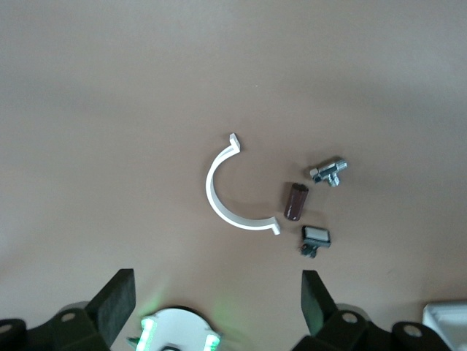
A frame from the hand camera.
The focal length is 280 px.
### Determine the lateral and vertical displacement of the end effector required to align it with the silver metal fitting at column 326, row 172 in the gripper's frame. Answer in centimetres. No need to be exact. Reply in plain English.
The in-plane displacement from the gripper axis to the silver metal fitting at column 326, row 172 amounts to 16 centimetres right and 5 centimetres up.

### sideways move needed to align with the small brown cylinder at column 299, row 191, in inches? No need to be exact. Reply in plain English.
The left-right offset of the small brown cylinder at column 299, row 191 with respect to the end effector is 5 inches right.

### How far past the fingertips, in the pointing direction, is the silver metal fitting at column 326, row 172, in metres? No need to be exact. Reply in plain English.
Measured along the approach axis, the fingertips are short of the silver metal fitting at column 326, row 172 by 0.30 metres.

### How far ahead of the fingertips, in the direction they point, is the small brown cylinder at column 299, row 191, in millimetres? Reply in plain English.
The remaining forward travel before the fingers are even with the small brown cylinder at column 299, row 191 is 310 millimetres.

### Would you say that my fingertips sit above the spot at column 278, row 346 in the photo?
Yes.

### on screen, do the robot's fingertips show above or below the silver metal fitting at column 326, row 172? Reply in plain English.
The robot's fingertips appear below the silver metal fitting at column 326, row 172 in the picture.

